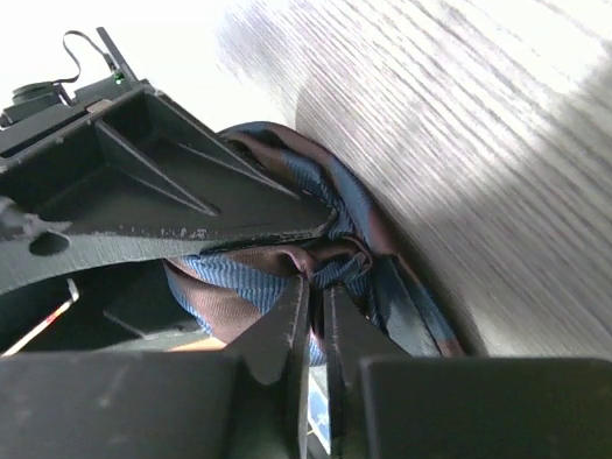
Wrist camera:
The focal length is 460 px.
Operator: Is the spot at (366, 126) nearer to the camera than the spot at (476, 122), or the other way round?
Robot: The spot at (476, 122).
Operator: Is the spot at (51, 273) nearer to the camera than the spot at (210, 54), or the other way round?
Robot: The spot at (51, 273).
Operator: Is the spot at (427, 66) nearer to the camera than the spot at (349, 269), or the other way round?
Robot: The spot at (427, 66).
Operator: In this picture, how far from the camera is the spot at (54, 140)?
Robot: 13.8 centimeters.
